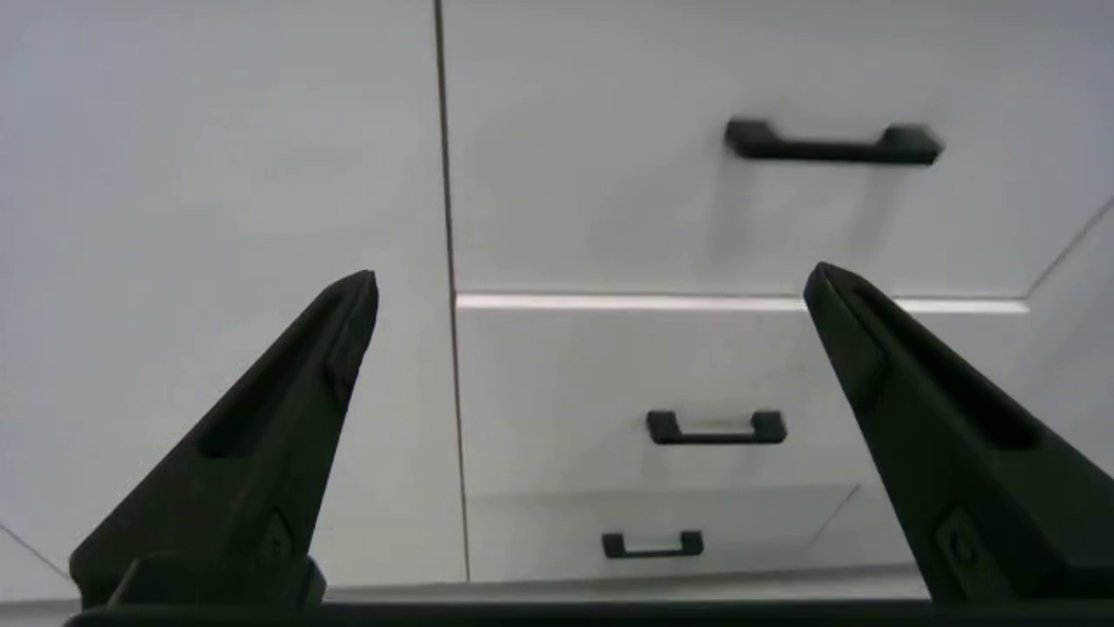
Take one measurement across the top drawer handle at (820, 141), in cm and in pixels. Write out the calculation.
Real size ~ 11.6 cm
Edge pixels: (724, 138), (942, 146)
Apparent size = sqrt((942 - 724)**2 + (146 - 138)**2) = 218 px
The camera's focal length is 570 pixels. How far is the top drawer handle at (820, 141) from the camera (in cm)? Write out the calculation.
Distance = focal length * real size / apparent size = 570 * 11.6 / 218 = 30.3 cm
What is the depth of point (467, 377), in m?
0.38
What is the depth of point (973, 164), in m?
0.32
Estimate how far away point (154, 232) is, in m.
0.29
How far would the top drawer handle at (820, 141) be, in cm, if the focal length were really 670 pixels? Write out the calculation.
Distance = focal length * real size / apparent size = 670 * 11.6 / 218 = 35.7 cm
